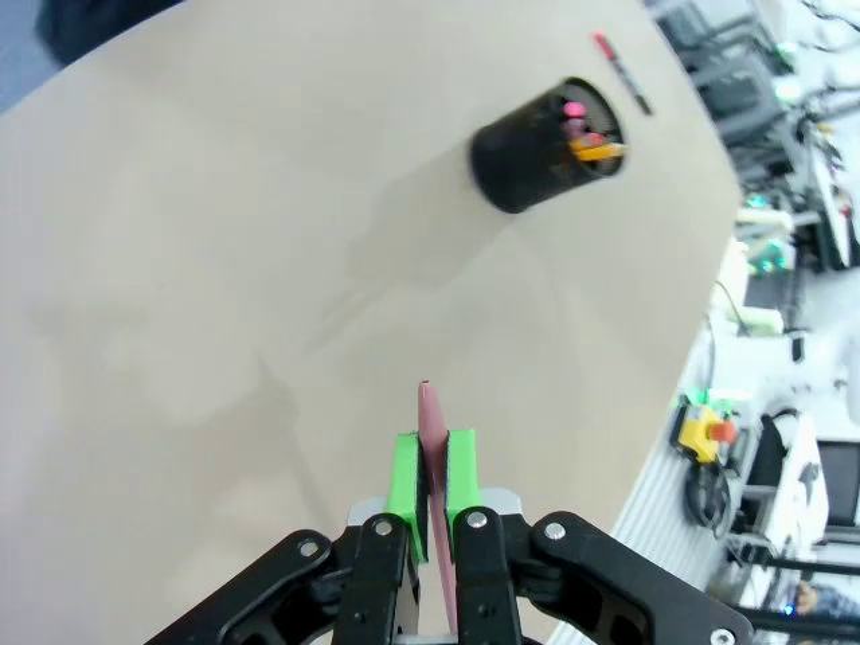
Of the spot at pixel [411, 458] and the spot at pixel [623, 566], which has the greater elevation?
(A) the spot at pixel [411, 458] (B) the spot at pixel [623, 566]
(B) the spot at pixel [623, 566]
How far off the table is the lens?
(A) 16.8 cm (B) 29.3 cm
(B) 29.3 cm
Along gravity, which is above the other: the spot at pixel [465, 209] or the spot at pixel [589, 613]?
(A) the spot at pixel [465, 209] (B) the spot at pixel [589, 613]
(B) the spot at pixel [589, 613]
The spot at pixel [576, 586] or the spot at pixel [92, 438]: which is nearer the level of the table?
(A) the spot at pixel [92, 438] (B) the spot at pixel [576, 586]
(A) the spot at pixel [92, 438]
